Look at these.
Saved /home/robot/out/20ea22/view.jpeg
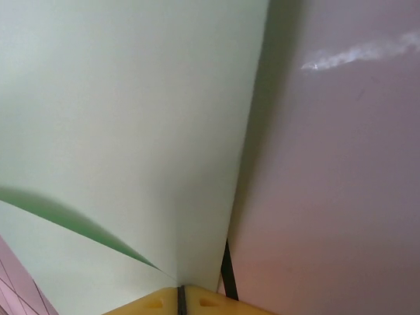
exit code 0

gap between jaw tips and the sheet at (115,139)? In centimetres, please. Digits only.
5.2
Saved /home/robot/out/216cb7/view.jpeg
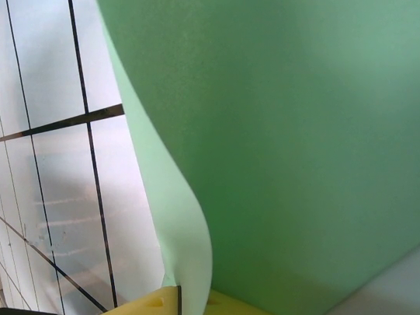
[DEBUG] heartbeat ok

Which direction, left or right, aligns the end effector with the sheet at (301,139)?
right
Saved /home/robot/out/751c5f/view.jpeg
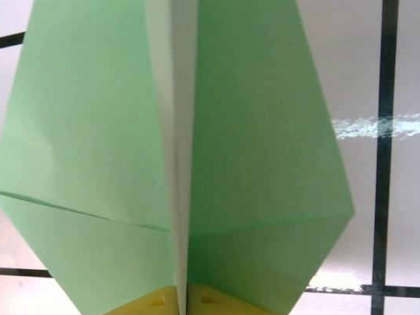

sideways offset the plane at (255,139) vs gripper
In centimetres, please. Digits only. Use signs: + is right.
1.9
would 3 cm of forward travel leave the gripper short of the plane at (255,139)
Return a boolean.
False
